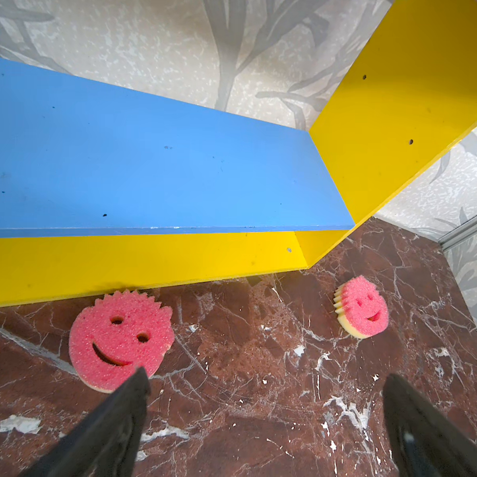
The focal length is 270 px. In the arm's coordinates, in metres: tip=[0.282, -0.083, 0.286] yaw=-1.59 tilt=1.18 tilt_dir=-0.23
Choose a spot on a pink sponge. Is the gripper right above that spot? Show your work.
Pink sponge: at (121, 333)
Going straight down, the gripper lands at: (145, 440)
Error right in the image ~ -0.053 m
Error up in the image ~ 0.088 m
Image right, in the arm's axes = (cos(yaw), sin(yaw)) = (cos(-1.59), sin(-1.59)) = (-0.019, -1.000)
Image up, in the arm's axes = (-sin(yaw), cos(yaw)) = (1.000, -0.019)
Move = error right * image right + error up * image up = -0.053 * (-0.019, -1.000) + 0.088 * (1.000, -0.019) = (0.089, 0.051) m
New position = tip + move = (0.282, -0.083) + (0.089, 0.051) = (0.371, -0.032) m
Length of the move = sqrt(0.089**2 + 0.051**2) = 0.103 m
Lined up (within 0.02 m)? 0.103 >= 0.02, so no
